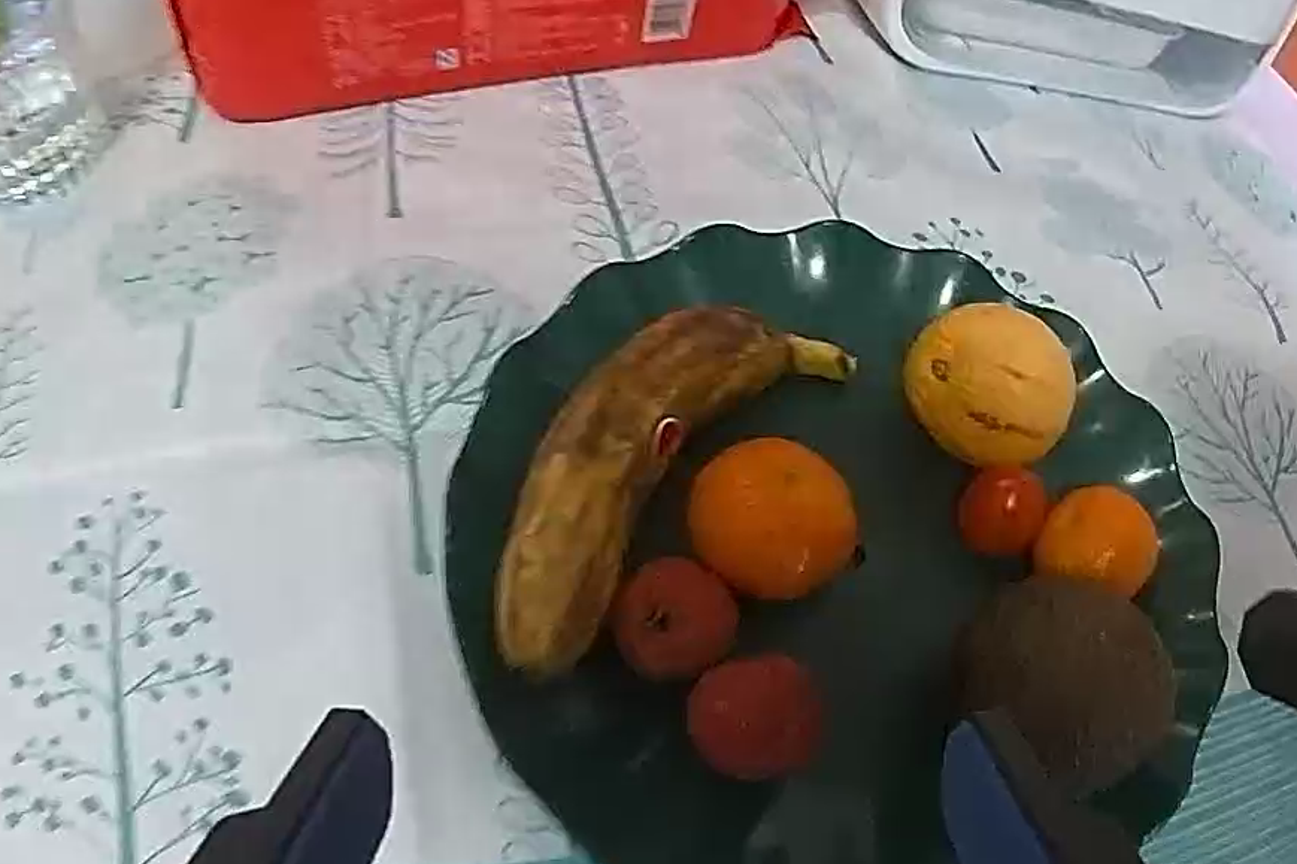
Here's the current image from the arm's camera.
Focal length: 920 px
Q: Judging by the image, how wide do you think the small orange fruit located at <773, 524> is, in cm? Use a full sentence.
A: To grasp the small orange fruit located at <773, 524>, the gripper must open about 4cm.
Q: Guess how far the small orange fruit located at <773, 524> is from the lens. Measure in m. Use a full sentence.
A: The camera is separated from the small orange fruit located at <773, 524> by 0.24m.
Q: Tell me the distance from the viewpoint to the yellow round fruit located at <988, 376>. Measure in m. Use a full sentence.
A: The yellow round fruit located at <988, 376> sits 0.26m from the camera.
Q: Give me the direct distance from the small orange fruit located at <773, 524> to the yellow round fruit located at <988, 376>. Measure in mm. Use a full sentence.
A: The estimated distance from the yellow round fruit located at <988, 376> to the small orange fruit located at <773, 524> is 83mm.
